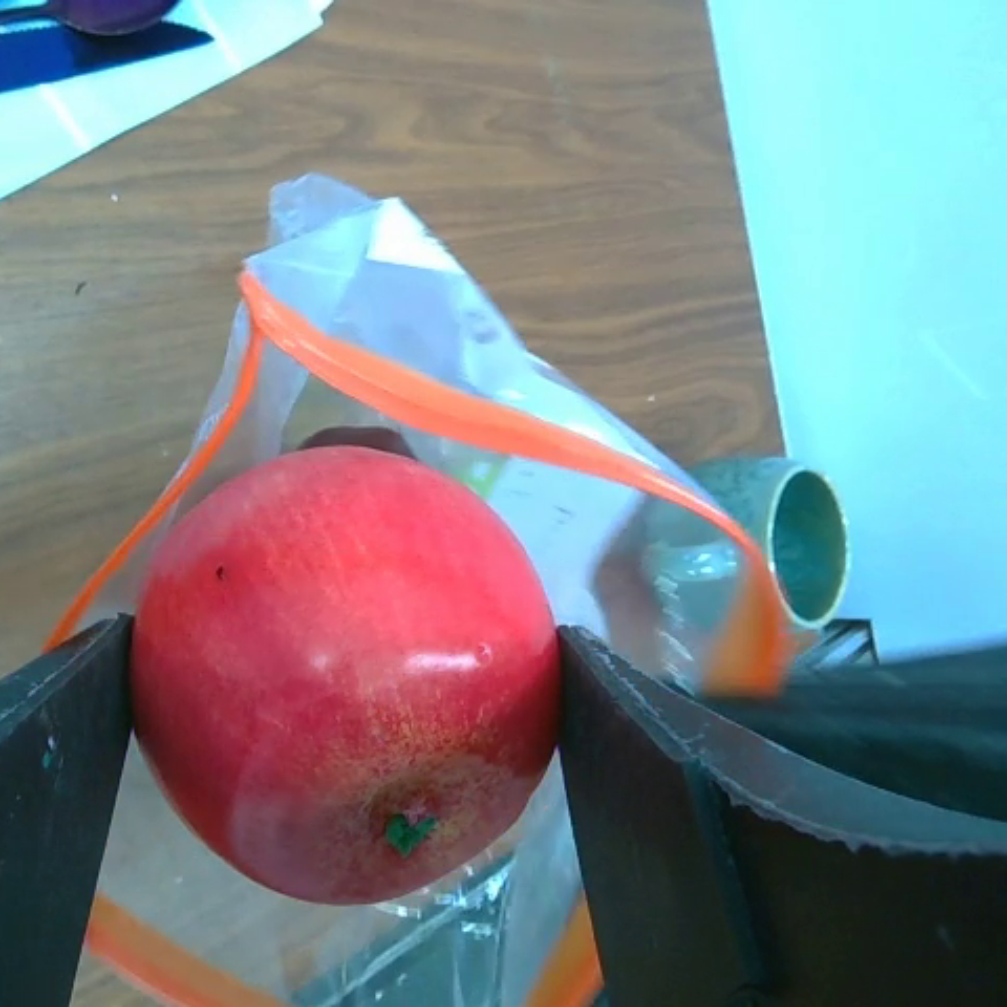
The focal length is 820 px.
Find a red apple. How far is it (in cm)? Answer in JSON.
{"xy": [349, 680], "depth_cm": 10.8}
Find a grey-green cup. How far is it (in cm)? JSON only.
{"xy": [802, 498], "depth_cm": 47.8}
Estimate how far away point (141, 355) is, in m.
0.32
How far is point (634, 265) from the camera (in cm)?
50.6
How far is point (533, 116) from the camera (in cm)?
45.9
